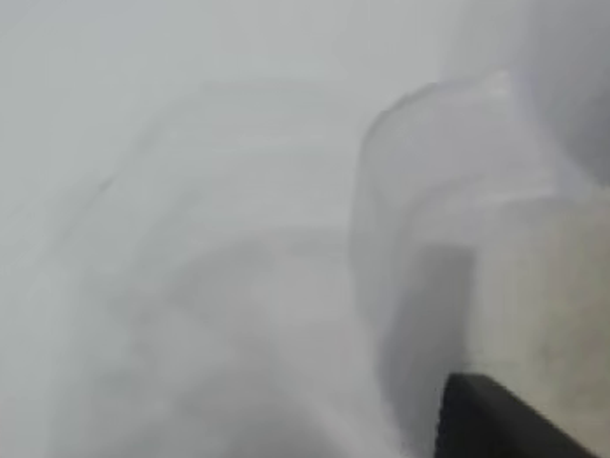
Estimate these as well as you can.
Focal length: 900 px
camera to pixel (486, 400) distance pls
[centimeters] Answer in a sentence. It's about 11.2 cm away.
I need to know which is nearer the camera, pixel (517, 21) or pixel (342, 193). Tell me briefly. Pixel (342, 193), it seems.
Estimate the camera's range to pixel (549, 311). [centimeters] Answer in a sentence. Its depth is about 17.5 cm.
I want to know how far pixel (314, 99) is from the camera. [centimeters] Tell me briefly. 22.6 cm or so.
Estimate depth: pixel (267, 23). [centimeters] Answer in a sentence. I'd estimate 24.5 cm.
Compute the depth of pixel (2, 99) in camera coordinates. [centimeters] Answer in a sentence. It's 22.8 cm away.
